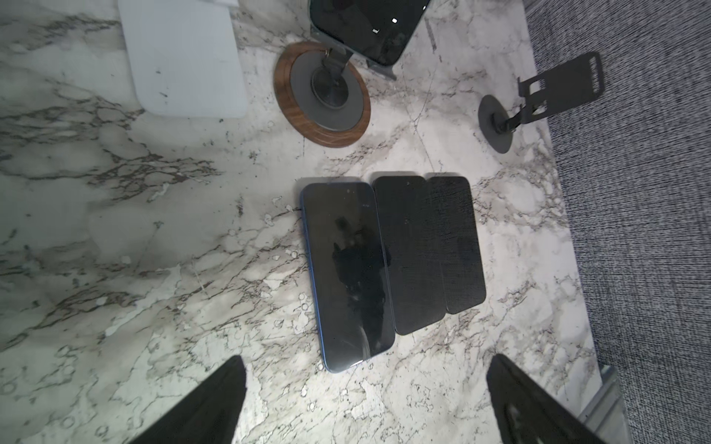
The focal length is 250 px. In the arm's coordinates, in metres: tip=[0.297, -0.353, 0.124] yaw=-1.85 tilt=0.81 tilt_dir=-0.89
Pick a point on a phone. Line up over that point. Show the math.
Phone: pixel (344, 244)
Spot straight below the gripper: (285, 322)
Error right in the image ≈ 0.046 m
Error up in the image ≈ 0.058 m
Image right, in the arm's axes = (cos(yaw), sin(yaw)) = (cos(-1.85), sin(-1.85)) = (-0.276, -0.961)
Image up, in the arm's axes = (-sin(yaw), cos(yaw)) = (0.961, -0.276)
Move = error right * image right + error up * image up = 0.046 * (-0.276, -0.961) + 0.058 * (0.961, -0.276) = (0.043, -0.060) m
New position = tip + move = (0.297, -0.353) + (0.043, -0.060) = (0.340, -0.413) m
Length of the move = sqrt(0.043^2 + (-0.060)^2) = 0.074 m
Lined up before moving (within 0.02 m)? 0.074 >= 0.02, so no
